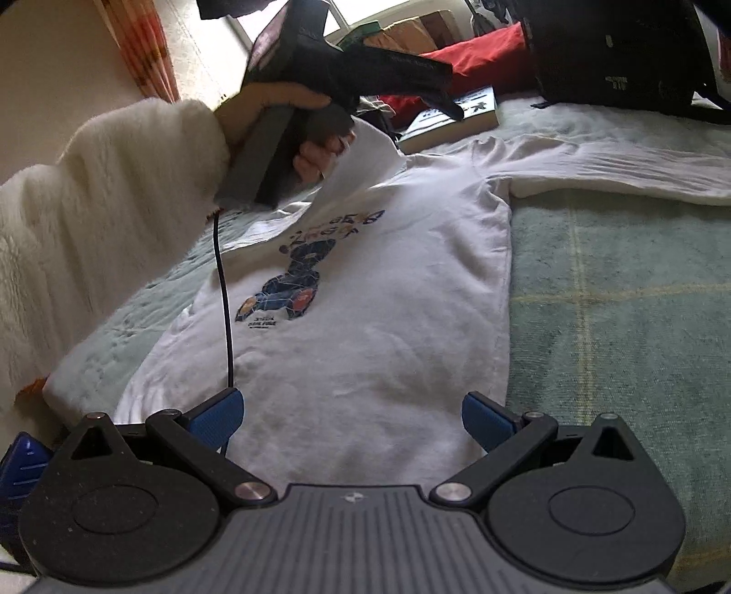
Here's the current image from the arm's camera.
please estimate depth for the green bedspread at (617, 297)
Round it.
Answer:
15cm.
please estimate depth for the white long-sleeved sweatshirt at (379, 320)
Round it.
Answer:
23cm.
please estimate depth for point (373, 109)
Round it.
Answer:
62cm.
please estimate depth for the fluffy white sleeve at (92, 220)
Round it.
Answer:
15cm.
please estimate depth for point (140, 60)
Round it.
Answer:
118cm.
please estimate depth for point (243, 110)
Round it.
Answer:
20cm.
